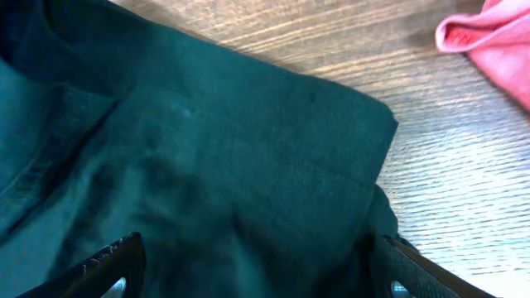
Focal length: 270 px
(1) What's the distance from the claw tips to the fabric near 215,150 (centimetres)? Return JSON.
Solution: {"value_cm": 5.6}
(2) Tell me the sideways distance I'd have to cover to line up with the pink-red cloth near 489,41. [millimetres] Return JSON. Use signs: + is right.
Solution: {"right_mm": 94}
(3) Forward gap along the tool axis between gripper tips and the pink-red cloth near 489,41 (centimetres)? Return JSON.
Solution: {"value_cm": 4.8}
